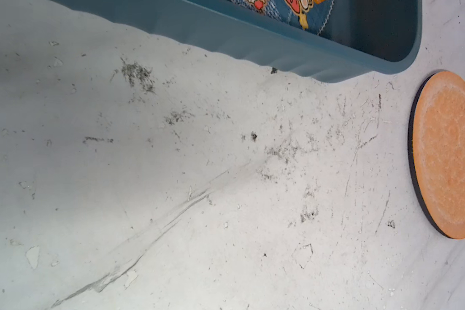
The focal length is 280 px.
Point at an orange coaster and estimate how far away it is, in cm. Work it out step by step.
Location: (448, 125)
Edge pixels: (446, 71), (453, 238)
Span in the image = √((453 - 446)² + (238 - 71)²) = 167 px
True span ≈ 21.2 cm
Distance from the camera = focal length × true span / span in the image = 280 × 21.2 / 167 = 35.5 cm
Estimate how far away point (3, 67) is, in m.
0.157
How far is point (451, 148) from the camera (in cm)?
38.9
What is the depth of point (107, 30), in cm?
18.5
